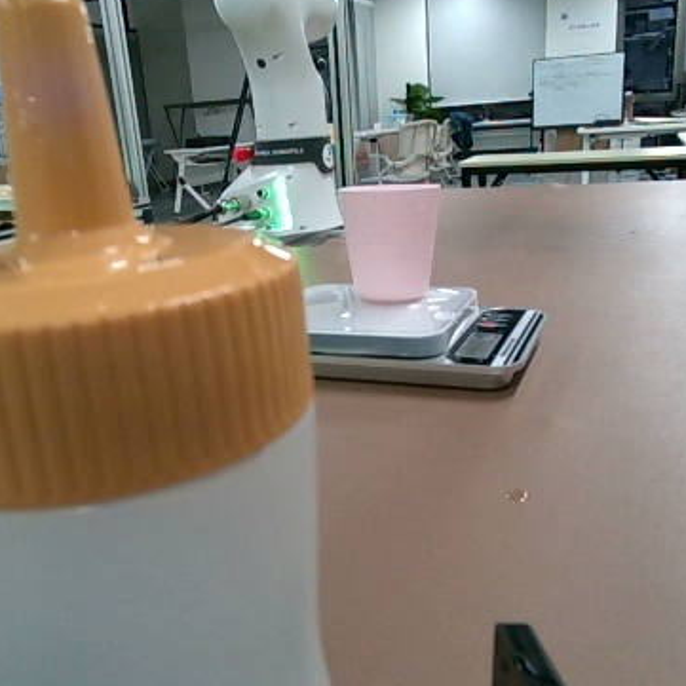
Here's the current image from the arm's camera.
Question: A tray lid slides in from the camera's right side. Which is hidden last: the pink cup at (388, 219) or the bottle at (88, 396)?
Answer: the bottle

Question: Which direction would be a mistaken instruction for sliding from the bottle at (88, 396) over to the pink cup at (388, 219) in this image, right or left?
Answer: left

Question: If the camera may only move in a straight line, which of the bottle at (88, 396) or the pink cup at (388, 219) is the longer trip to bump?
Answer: the pink cup

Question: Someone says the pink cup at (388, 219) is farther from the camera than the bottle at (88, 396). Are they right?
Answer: yes

